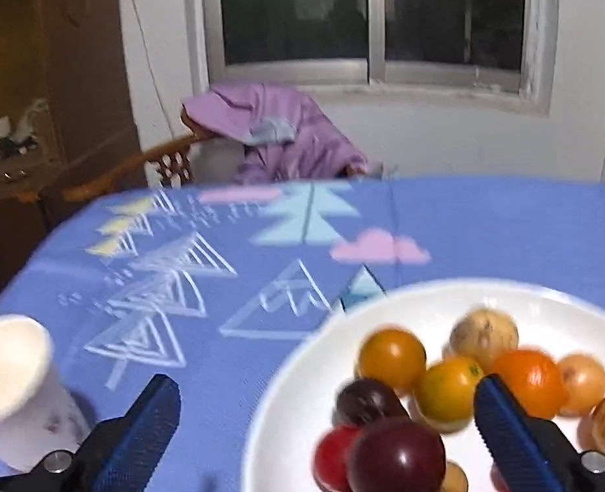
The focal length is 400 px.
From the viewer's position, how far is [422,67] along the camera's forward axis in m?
1.213

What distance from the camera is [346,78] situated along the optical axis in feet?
4.156

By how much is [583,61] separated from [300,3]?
97.0 cm

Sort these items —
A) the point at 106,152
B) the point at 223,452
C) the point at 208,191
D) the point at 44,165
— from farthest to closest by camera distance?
1. the point at 106,152
2. the point at 44,165
3. the point at 208,191
4. the point at 223,452

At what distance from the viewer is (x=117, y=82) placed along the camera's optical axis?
1106mm

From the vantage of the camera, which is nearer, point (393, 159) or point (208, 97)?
point (208, 97)

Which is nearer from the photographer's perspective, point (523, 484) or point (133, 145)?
point (523, 484)

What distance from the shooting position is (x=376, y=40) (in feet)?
3.843

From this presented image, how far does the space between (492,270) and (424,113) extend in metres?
0.992

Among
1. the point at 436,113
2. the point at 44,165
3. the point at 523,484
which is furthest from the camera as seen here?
the point at 436,113

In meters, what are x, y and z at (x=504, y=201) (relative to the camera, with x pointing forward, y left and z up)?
(0.418, -0.229, 0.054)

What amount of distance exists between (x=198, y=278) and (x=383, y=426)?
0.770 ft

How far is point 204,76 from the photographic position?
124.1 centimetres

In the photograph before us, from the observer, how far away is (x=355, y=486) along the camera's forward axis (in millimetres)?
131

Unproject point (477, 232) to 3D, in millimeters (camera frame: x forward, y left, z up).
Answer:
(369, -172, 15)

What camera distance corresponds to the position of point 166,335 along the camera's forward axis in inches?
10.90

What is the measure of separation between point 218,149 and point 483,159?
0.856m

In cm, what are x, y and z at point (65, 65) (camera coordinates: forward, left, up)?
(83.2, 61.7, 47.5)

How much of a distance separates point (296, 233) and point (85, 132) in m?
0.903

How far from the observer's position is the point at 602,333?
8.05 inches

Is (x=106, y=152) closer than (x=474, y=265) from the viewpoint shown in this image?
No

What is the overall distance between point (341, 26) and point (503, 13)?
56.5cm

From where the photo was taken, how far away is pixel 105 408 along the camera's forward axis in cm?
22.0
